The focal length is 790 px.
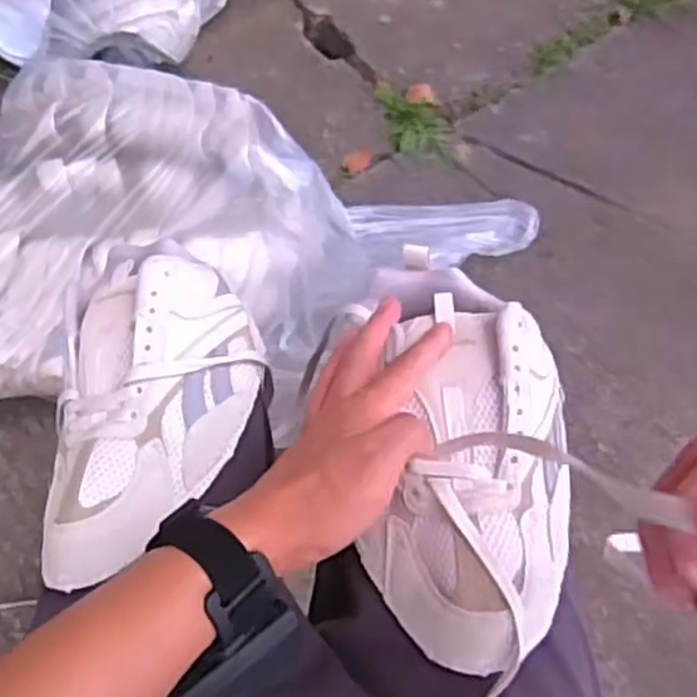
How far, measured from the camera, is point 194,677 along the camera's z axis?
35.9 cm

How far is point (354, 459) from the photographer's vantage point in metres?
0.366

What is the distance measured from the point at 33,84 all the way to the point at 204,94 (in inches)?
8.81

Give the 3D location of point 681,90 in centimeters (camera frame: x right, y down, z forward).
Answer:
(52.6, -42.1, 141.4)

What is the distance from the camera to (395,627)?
44.1cm

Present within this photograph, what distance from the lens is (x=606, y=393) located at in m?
1.092

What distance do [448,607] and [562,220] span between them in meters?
0.891

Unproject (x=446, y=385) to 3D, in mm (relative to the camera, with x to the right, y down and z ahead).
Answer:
(51, 21, 461)

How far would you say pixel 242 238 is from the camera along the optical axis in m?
0.860

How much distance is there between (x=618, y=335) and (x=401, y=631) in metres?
0.771

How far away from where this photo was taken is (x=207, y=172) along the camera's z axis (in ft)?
3.047

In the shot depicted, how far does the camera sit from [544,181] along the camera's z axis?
1.245 meters

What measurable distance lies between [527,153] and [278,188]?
0.496 m

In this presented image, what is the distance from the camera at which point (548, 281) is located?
3.839 feet

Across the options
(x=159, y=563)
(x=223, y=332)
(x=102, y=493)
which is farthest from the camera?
(x=223, y=332)

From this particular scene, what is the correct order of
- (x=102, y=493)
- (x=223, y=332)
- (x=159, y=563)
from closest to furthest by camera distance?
1. (x=159, y=563)
2. (x=102, y=493)
3. (x=223, y=332)

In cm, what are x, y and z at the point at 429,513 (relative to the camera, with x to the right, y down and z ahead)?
(3.9, 8.9, 44.0)

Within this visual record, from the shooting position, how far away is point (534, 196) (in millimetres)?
1239

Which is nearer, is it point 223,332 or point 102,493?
point 102,493

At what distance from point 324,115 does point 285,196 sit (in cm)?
35.9

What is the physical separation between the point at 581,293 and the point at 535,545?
73.7 centimetres
